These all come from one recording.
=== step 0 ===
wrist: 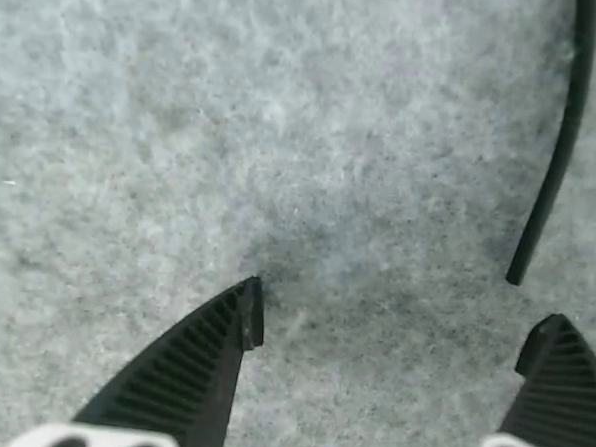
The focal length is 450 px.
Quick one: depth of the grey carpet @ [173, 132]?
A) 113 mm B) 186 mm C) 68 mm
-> A) 113 mm
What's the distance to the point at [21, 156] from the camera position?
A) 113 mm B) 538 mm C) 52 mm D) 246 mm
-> A) 113 mm
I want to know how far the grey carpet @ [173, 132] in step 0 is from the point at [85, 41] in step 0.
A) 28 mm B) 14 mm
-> A) 28 mm
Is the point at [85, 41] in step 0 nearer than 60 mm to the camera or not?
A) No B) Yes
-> A) No
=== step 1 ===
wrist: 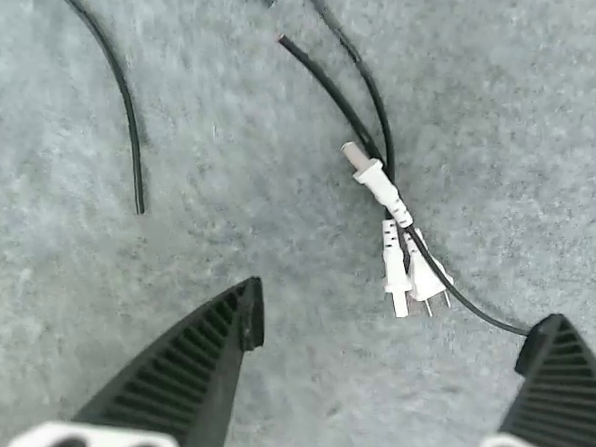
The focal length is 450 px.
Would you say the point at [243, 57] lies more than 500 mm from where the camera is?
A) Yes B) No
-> B) No
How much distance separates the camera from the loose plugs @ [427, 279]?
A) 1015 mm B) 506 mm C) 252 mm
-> C) 252 mm
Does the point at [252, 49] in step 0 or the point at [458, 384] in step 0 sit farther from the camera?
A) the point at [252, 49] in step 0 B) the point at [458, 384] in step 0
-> B) the point at [458, 384] in step 0
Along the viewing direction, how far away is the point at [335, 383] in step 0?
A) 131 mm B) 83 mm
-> A) 131 mm
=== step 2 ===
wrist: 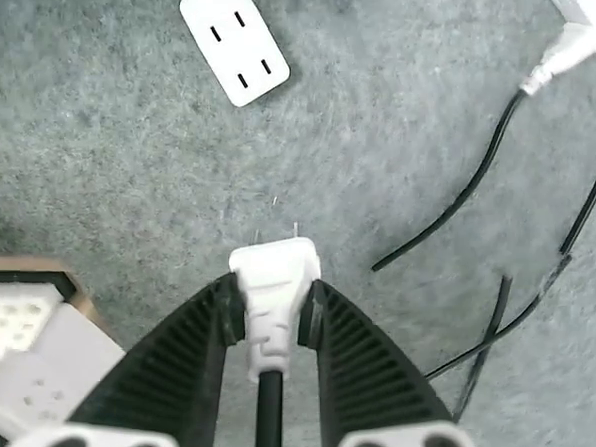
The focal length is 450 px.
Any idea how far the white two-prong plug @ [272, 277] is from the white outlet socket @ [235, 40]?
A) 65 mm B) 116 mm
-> B) 116 mm
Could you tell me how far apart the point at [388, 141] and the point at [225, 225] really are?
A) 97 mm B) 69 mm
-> A) 97 mm
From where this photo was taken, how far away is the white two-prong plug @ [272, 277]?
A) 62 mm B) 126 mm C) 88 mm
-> B) 126 mm
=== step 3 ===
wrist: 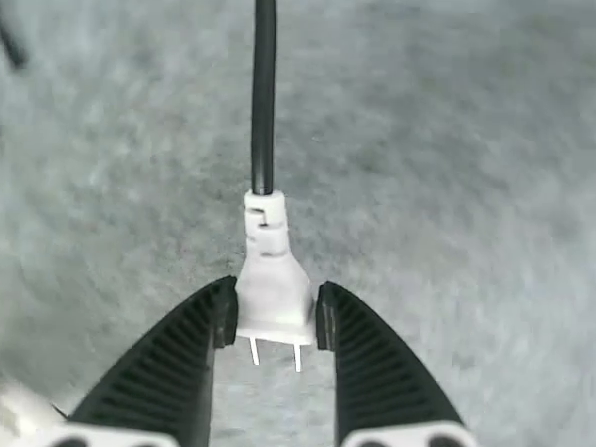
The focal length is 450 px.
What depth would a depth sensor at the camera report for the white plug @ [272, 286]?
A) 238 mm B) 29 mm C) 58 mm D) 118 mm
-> D) 118 mm
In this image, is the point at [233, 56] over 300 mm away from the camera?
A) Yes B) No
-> B) No
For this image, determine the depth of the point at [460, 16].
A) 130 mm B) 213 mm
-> A) 130 mm
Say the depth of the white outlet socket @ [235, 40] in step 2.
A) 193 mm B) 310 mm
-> A) 193 mm
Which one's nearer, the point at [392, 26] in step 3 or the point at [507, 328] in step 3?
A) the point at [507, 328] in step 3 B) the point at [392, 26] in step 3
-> B) the point at [392, 26] in step 3
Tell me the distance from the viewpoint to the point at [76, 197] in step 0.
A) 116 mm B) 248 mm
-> A) 116 mm
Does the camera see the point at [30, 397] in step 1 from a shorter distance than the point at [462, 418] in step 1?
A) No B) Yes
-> B) Yes
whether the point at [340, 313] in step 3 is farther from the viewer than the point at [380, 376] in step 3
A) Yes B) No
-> A) Yes
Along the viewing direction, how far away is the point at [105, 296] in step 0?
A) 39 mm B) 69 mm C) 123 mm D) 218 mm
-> C) 123 mm
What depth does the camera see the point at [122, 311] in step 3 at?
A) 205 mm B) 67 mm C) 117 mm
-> A) 205 mm
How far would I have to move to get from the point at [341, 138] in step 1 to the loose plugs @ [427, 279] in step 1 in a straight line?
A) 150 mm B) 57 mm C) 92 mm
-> C) 92 mm
